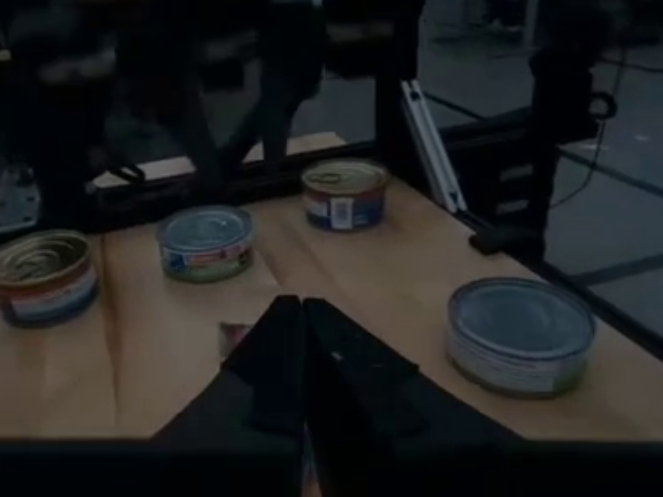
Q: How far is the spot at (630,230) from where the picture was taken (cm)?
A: 223.7 cm
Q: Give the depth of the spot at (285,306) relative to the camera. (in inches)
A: 4.0 in
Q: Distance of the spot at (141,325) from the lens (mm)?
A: 425 mm
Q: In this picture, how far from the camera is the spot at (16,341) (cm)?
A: 40.8 cm
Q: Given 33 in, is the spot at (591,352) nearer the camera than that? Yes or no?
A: yes
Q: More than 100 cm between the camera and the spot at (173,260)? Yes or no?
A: no
